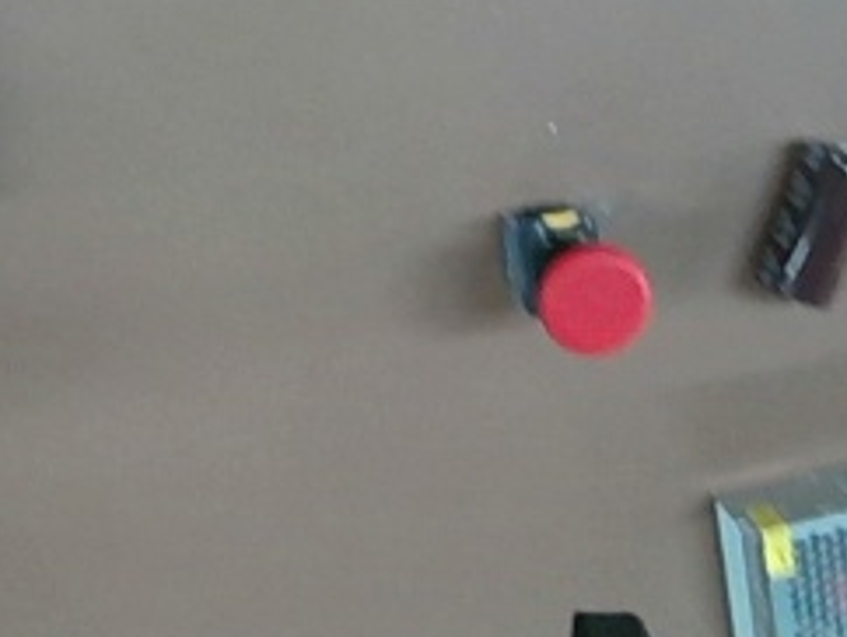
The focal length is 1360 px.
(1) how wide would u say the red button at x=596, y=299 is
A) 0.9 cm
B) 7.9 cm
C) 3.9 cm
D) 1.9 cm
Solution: C)
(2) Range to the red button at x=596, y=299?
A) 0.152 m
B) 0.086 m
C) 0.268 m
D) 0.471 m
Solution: D)
